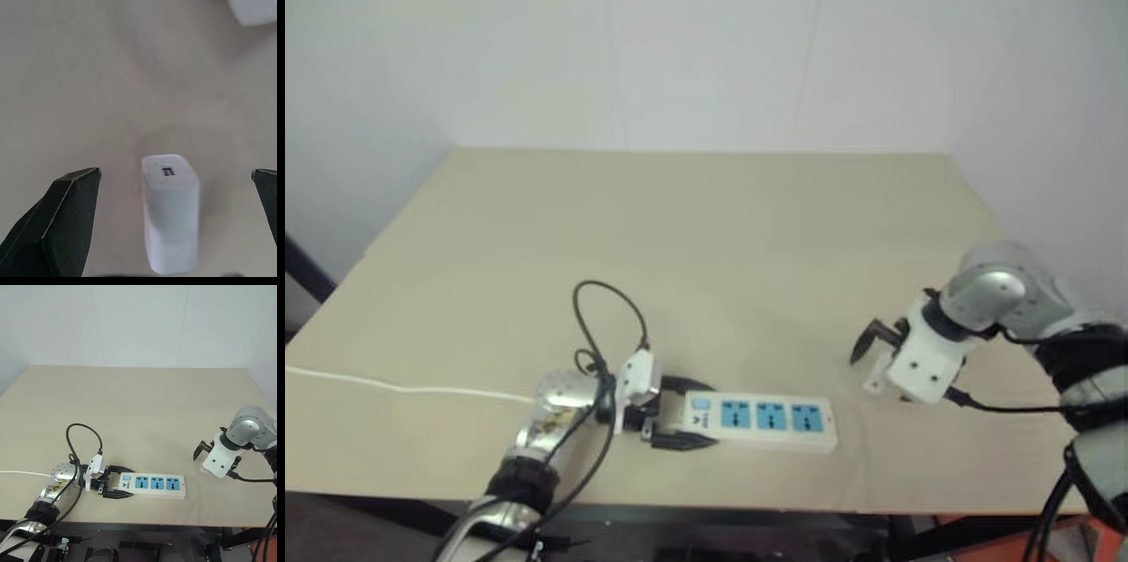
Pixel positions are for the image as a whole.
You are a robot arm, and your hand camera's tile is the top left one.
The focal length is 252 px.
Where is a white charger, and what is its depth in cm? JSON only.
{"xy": [171, 220], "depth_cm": 10.6}
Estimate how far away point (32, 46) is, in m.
0.107
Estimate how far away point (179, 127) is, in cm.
13.1
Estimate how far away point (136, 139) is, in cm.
12.9
